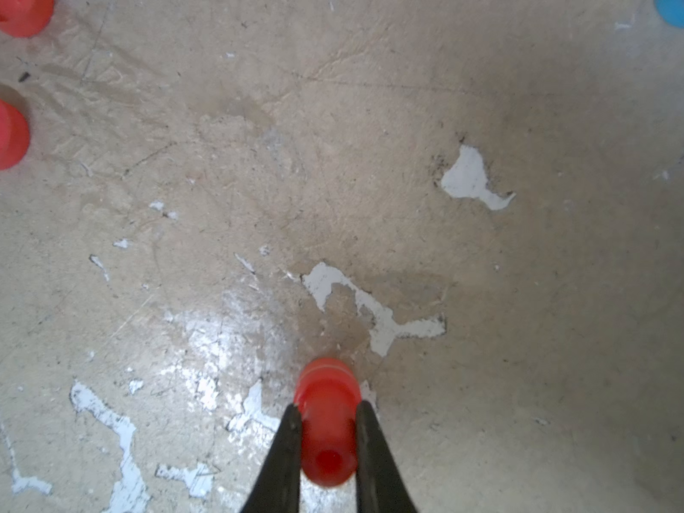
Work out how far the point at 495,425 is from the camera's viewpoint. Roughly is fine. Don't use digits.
Five inches.
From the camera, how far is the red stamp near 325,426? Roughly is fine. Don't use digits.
Three inches.
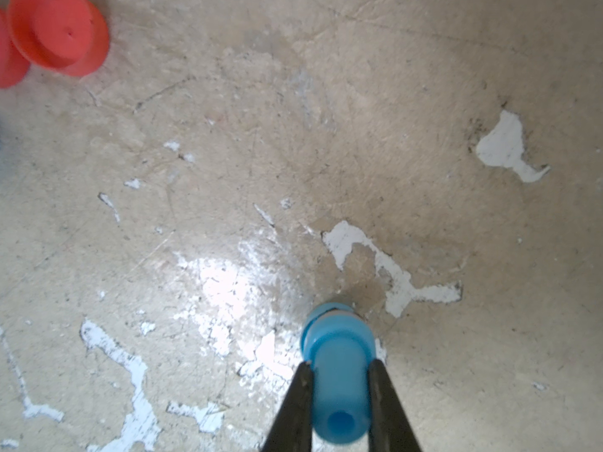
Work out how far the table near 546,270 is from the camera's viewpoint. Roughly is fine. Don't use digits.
Four inches.
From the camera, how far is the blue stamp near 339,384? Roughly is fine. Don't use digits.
Three inches.
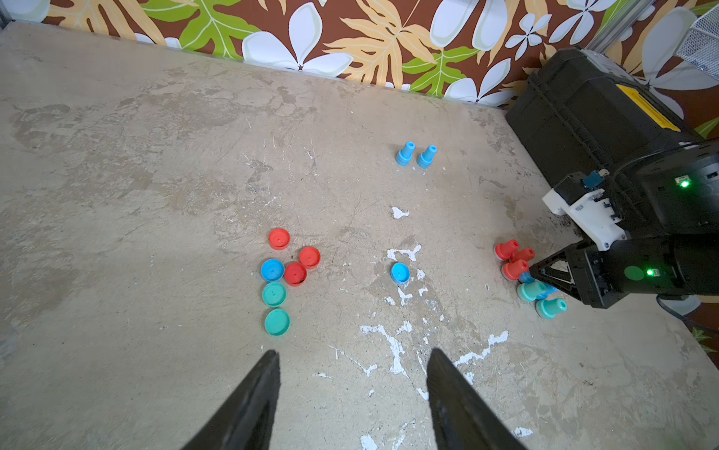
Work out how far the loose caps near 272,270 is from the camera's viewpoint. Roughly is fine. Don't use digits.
Twelve inches.
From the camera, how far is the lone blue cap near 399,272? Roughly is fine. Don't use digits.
Fourteen inches.
